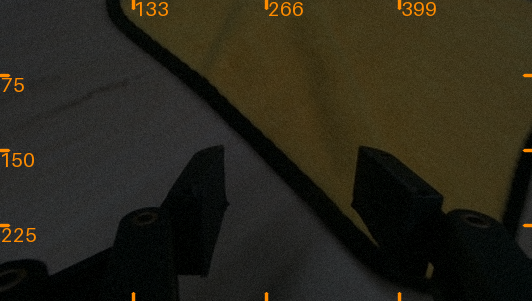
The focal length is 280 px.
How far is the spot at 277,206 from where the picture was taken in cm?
14.1
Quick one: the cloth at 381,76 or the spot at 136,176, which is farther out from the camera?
cloth at 381,76
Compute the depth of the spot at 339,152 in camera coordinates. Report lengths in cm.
16.5
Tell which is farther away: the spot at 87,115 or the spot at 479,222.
spot at 87,115
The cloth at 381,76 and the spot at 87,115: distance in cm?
19.3
